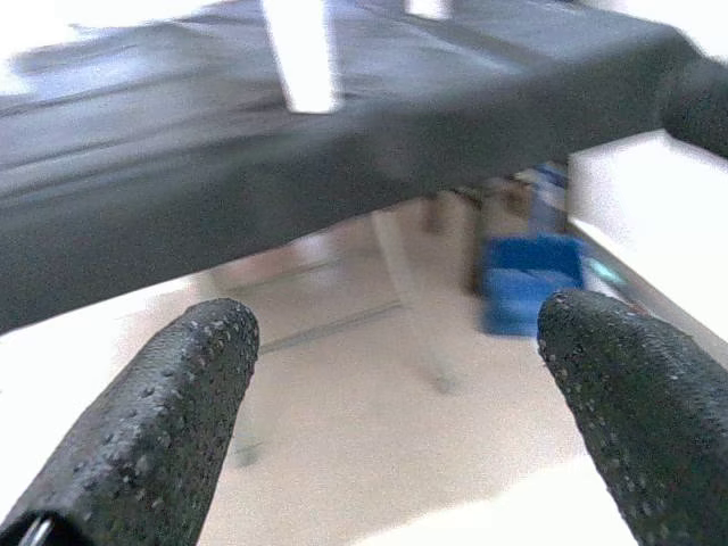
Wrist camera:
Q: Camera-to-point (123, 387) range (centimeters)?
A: About 6.5 cm.
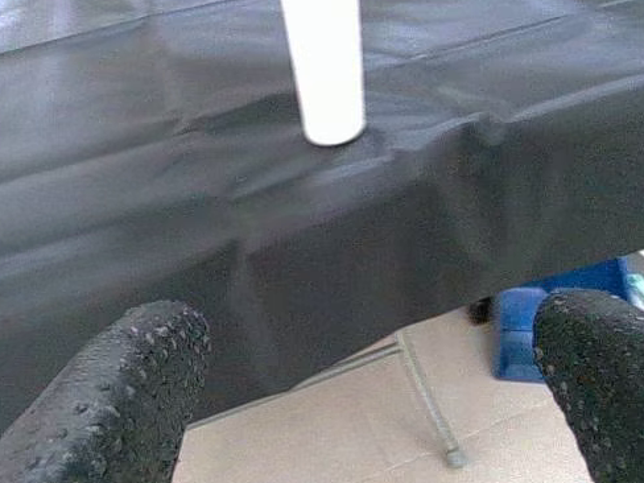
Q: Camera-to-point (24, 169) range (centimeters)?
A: About 31.8 cm.
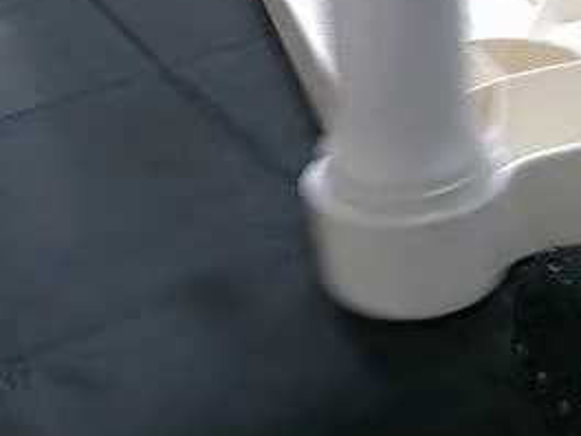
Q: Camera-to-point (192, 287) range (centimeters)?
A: About 26.3 cm.
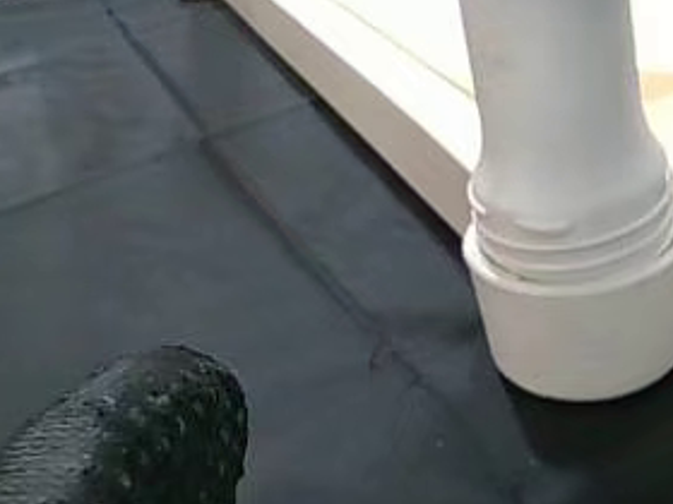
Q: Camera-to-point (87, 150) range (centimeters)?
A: About 41.2 cm.
